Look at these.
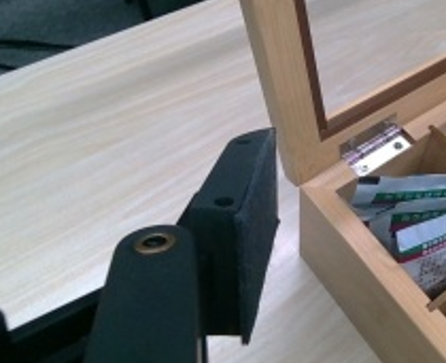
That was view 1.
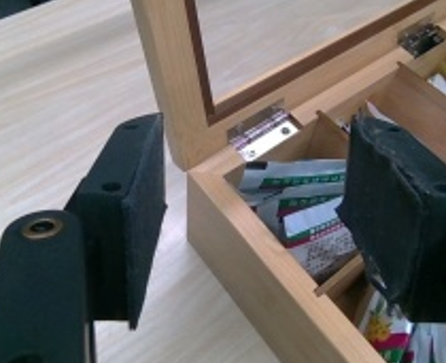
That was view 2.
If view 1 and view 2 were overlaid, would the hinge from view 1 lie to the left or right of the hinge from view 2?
Right.
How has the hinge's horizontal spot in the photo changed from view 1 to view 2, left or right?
Left.
